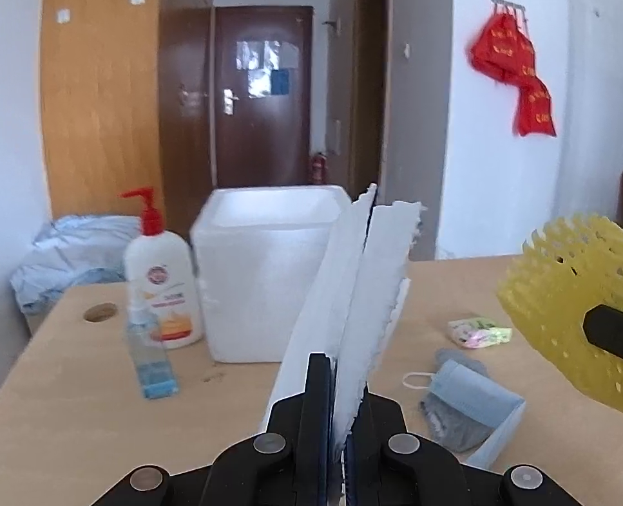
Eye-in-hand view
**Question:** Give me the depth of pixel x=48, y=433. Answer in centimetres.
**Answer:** 30.7 cm

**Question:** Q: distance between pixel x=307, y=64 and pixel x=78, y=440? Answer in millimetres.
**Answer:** 4086 mm

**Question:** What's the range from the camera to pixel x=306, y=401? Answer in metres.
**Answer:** 0.090 m

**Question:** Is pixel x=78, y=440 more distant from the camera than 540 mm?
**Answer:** No

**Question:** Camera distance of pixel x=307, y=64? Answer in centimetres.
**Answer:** 378.4 cm

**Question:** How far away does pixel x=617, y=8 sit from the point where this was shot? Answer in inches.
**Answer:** 57.7 in

